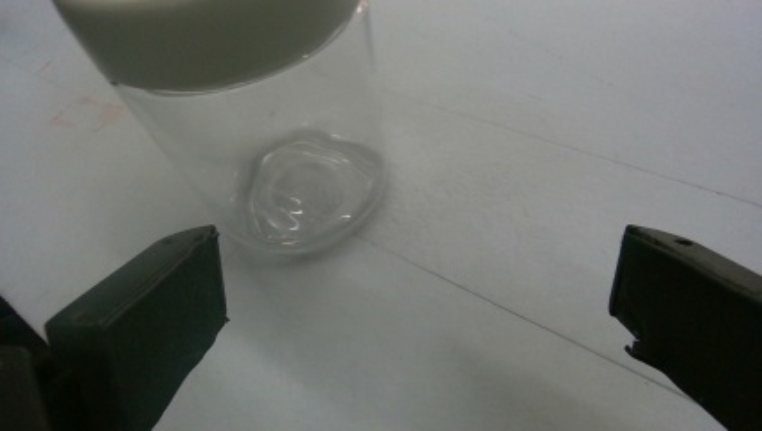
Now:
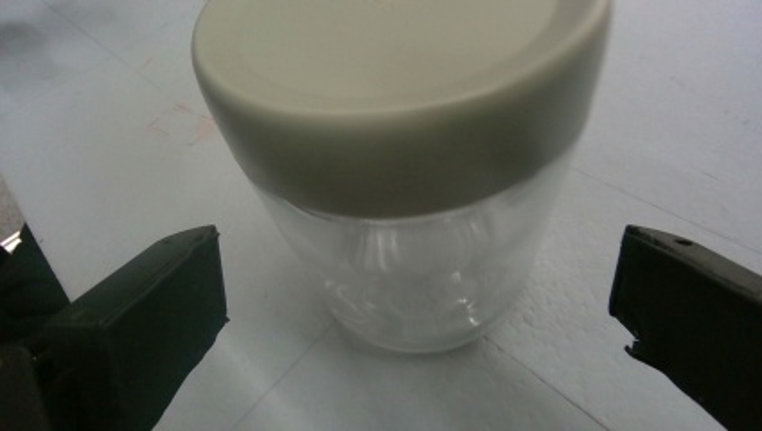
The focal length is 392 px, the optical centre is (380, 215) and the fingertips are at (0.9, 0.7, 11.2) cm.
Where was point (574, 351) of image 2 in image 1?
[431, 235]
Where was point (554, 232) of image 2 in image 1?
[408, 148]
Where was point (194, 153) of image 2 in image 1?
[101, 137]
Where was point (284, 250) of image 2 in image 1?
[190, 200]
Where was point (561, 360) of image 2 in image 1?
[420, 242]
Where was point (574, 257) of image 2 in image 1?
[432, 169]
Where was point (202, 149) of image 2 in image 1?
[108, 133]
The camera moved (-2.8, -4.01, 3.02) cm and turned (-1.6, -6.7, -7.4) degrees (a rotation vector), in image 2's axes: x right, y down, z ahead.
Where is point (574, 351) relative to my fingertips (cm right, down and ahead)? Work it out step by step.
Match in image 1: (431, 235)
Lens distortion: small
With the camera's turn undone = (431, 235) rotated by (1.6, 6.7, 7.4) degrees = (476, 234)
Shift in y = 234 - 351 = -117 px
Pixels from centre = 234 - 215 = 19 px
Depth = (focal length * move down - pixels from centre * move ahead) / shift = (392 * (-4.01) - 19 * 3.02) / (-117) = (-1571.92 - 57.38) / (-117) = -1629.3 / (-117) = 13.9 cm
Right of the camera = (x - centre x) * depth / focal length = (574 - 380) * 13.9 / 392 = 6.9 cm
Down from the camera = (y - centre y) * depth / focal length = (351 - 215) * 13.9 / 392 = 4.8 cm
From the fingertips = (right, down, depth) - fingertips = (6.9, 4.8, 13.9) - (0.9, 0.7, 11.2) = (6.0, 4.1, 2.7) cm
Is that point where the fingertips would close? no
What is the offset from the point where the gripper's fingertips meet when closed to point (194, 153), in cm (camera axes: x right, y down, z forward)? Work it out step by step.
Match in image 1: (101, 137)
Lens distortion: small
With the camera's turn undone = (101, 137) rotated by (1.6, 6.7, 7.4) degrees = (175, 101)
Shift in y = 101 - 153 = -52 px
Pixels from centre = 101 - 215 = -114 px
Depth = (focal length * move down - pixels from centre * move ahead) / shift = (392 * (-4.01) - (-114) * 3.02) / (-52) = (-1571.92 - (-344.28)) / (-52) = -1227.64 / (-52) = 23.6 cm
Right of the camera = (x - centre x) * depth / focal length = (194 - 380) * 23.6 / 392 = -11.2 cm
Down from the camera = (y - centre y) * depth / focal length = (153 - 215) * 23.6 / 392 = -3.7 cm
From the fingertips = (right, down, depth) - fingertips = (-11.2, -3.7, 23.6) - (0.9, 0.7, 11.2) = (-12.1, -4.4, 12.4) cm
Is that point where the fingertips would close? no
